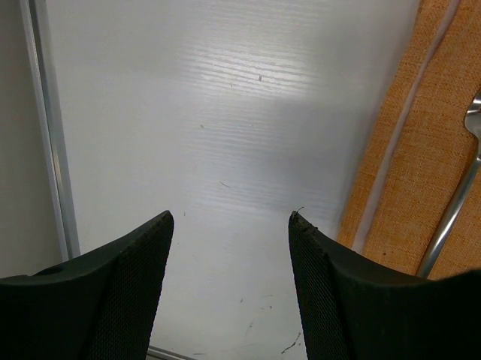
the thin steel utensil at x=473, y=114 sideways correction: 16.2 cm right
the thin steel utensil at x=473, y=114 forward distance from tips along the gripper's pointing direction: 8.0 cm
